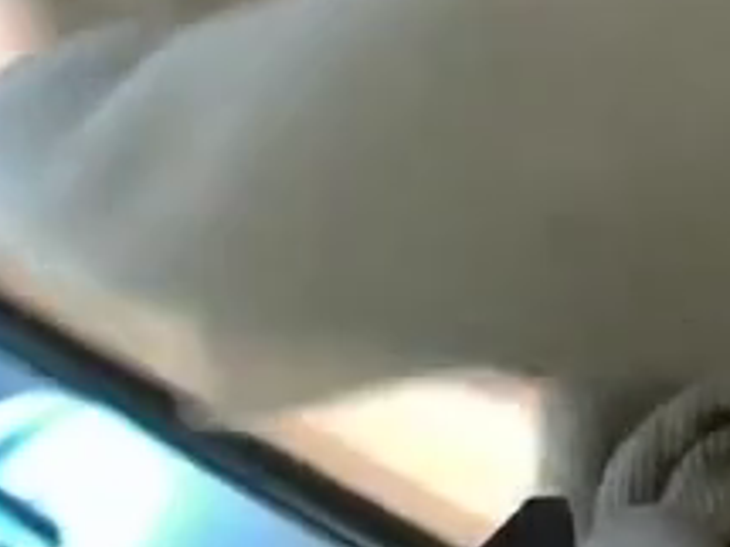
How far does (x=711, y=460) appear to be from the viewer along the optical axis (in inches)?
3.55

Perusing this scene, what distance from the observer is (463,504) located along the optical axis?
48.0 centimetres

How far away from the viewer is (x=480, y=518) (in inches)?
18.84

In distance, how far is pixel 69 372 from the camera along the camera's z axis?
2.007ft

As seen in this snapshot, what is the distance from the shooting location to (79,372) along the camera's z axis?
610 millimetres

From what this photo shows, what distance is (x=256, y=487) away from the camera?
0.54 metres

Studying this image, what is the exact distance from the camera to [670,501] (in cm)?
8.8

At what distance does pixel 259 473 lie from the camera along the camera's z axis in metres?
0.54

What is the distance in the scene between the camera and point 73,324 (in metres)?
0.61
